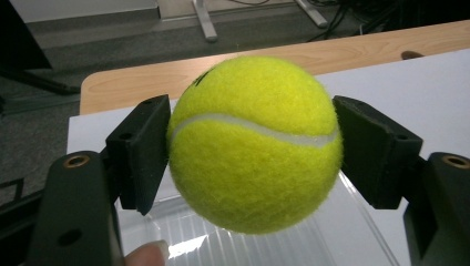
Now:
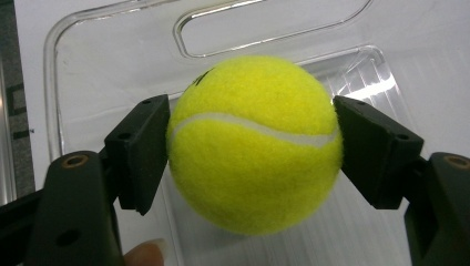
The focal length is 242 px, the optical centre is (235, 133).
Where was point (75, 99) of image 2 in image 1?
hidden
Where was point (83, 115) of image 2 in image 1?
hidden
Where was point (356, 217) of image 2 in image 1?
out of view
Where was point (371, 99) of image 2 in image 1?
hidden
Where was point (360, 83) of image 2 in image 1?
hidden
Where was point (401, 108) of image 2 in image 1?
hidden
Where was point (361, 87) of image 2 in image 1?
hidden
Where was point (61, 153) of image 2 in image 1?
hidden
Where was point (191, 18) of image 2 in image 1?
hidden
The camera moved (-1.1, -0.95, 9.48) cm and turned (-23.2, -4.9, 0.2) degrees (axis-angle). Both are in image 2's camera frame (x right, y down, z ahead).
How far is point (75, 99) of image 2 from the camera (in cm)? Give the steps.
In image 1: hidden, so can't triangulate
Estimated depth ≈ 14.6 cm
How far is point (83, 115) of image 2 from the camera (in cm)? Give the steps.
In image 1: hidden, so can't triangulate
Estimated depth ≈ 14.3 cm
